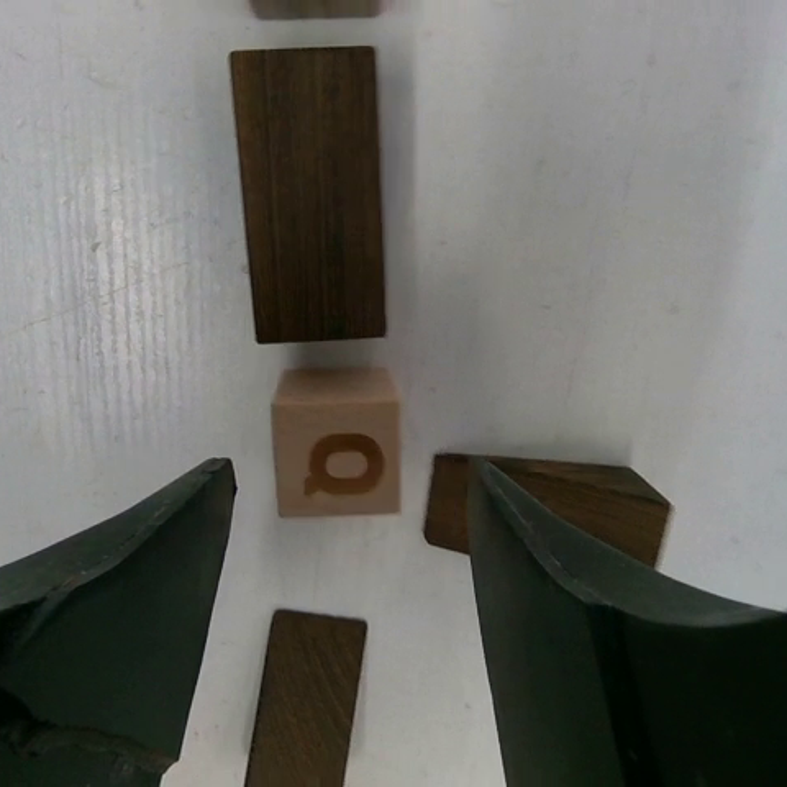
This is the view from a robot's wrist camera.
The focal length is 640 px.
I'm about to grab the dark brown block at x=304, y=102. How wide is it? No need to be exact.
29 millimetres
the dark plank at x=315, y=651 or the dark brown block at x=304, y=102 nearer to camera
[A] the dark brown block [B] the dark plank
[A] the dark brown block
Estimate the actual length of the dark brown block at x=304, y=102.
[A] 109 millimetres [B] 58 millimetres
[B] 58 millimetres
